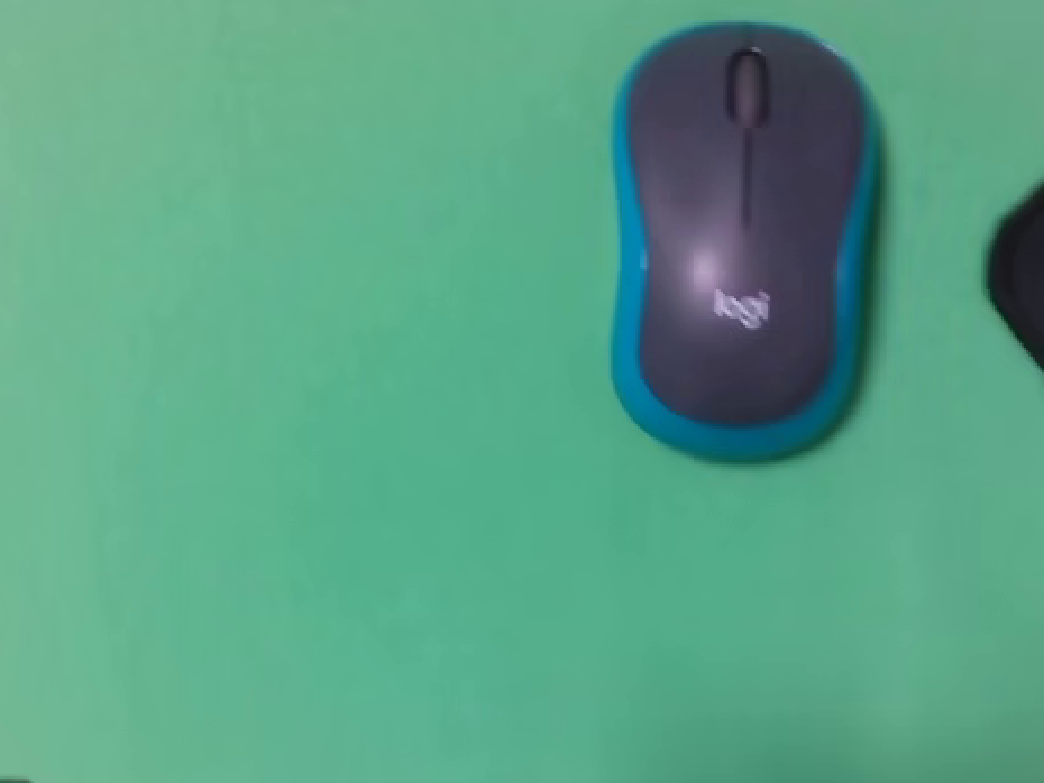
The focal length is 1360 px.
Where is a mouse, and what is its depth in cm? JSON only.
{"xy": [746, 124], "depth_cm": 29.6}
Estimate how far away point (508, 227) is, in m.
0.330
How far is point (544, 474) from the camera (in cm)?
33.4
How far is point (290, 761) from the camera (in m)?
0.341
